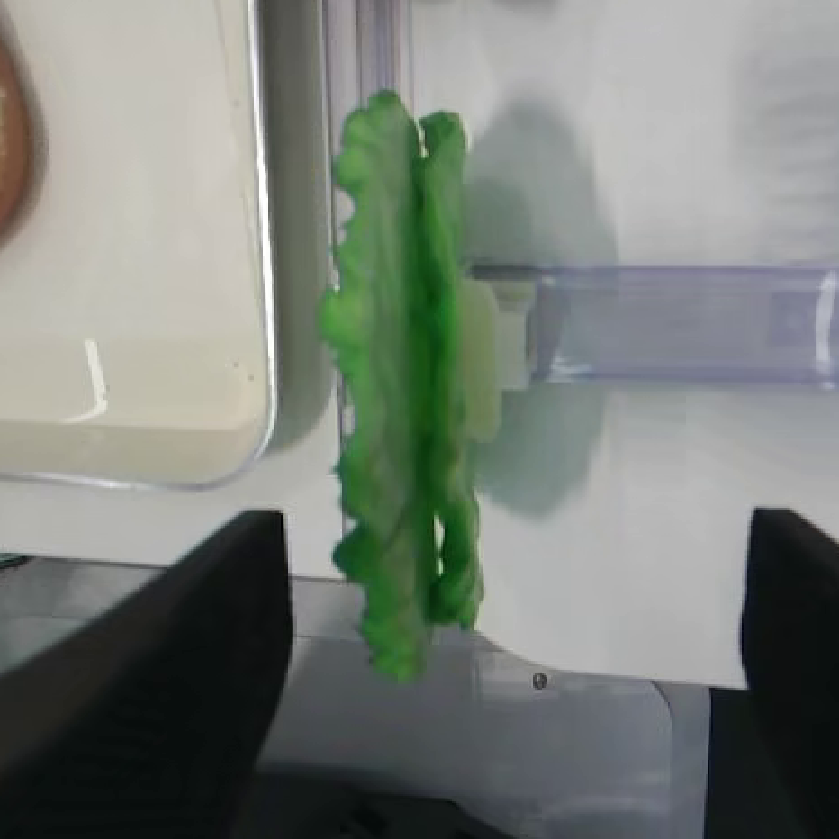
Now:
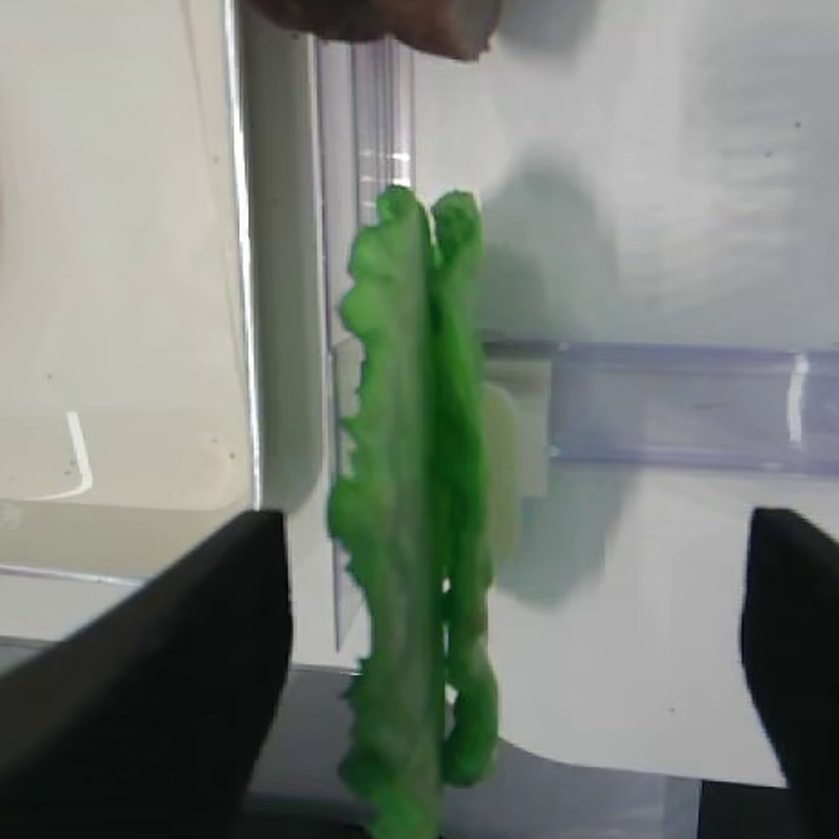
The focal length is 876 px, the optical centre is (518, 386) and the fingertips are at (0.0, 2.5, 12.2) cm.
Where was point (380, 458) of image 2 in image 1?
[363, 277]
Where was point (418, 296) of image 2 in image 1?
[402, 171]
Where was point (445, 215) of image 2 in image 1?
[431, 123]
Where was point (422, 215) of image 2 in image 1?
[410, 120]
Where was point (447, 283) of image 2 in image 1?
[429, 168]
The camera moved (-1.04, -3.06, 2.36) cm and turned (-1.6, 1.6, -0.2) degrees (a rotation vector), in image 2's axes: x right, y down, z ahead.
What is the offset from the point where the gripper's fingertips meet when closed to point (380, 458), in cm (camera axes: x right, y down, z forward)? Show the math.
Same point in image 1: (363, 277)
Lens distortion: small
With the camera's turn undone = (363, 277) rotated by (1.6, -1.6, 0.2) degrees = (337, 251)
Shift in y = 251 - 458 = -207 px
Pixels from centre = 251 - 386 = -135 px
Depth = (focal length · move down - pixels from centre · move ahead) / shift = (876 · (-3.06) - (-135) · 2.36) / (-207) = (-2680.56 - (-318.6)) / (-207) = -2361.96 / (-207) = 11.4 cm
Right of the camera = (x - centre x) · depth / focal length = (380 - 518) · 11.4 / 876 = -1.8 cm
Down from the camera = (y - centre y) · depth / focal length = (458 - 386) · 11.4 / 876 = 0.9 cm
From the fingertips = (right, down, depth) - fingertips = (-1.8, 0.9, 11.4) - (0.0, 2.5, 12.2) = (-1.8, -1.6, -0.8) cm
Between the fingers? maybe
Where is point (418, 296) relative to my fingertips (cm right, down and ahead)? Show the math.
Same point in image 1: (402, 171)
Lens distortion: small
With the camera's turn undone = (402, 171) rotated by (1.6, -1.6, 0.2) degrees = (377, 143)
Shift in y = 143 - 296 = -153 px
Pixels from centre = 143 - 386 = -243 px
Depth = (focal length · move down - pixels from centre · move ahead) / shift = (876 · (-3.06) - (-243) · 2.36) / (-153) = (-2680.56 - (-573.48)) / (-153) = -2107.08 / (-153) = 13.8 cm
Right of the camera = (x - centre x) · depth / focal length = (418 - 518) · 13.8 / 876 = -1.6 cm
Down from the camera = (y - centre y) · depth / focal length = (296 - 386) · 13.8 / 876 = -1.4 cm
From the fingertips = (right, down, depth) - fingertips = (-1.6, -1.4, 13.8) - (0.0, 2.5, 12.2) = (-1.6, -3.9, 1.6) cm
Between the fingers? no
